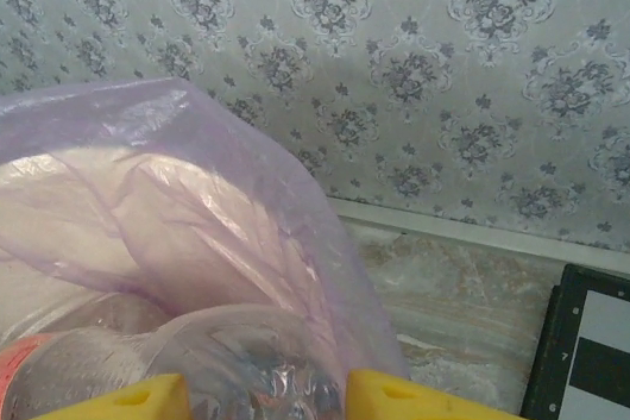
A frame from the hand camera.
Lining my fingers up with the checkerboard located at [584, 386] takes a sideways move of 22.7 cm to the right.
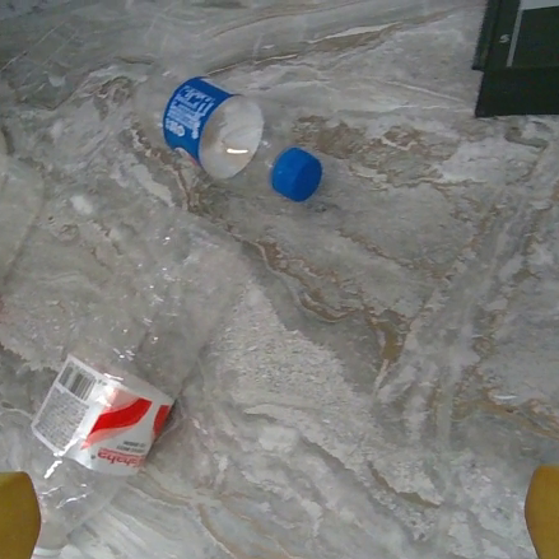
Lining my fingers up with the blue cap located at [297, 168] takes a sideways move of 1.1 cm to the right.
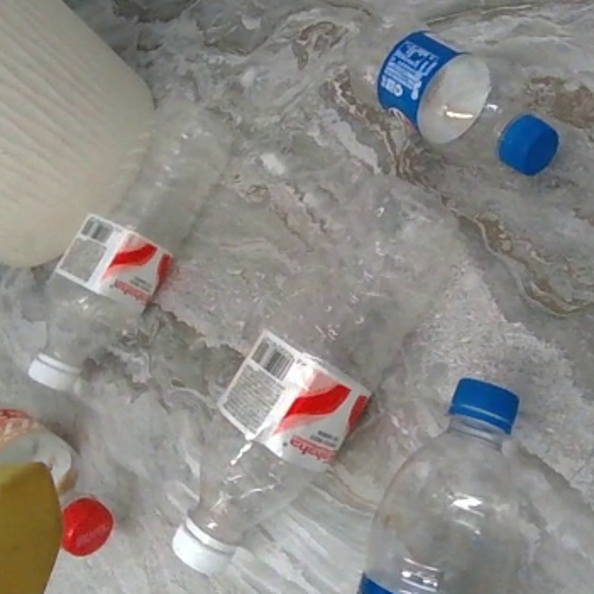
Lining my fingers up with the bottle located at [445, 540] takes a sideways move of 2.8 cm to the right.
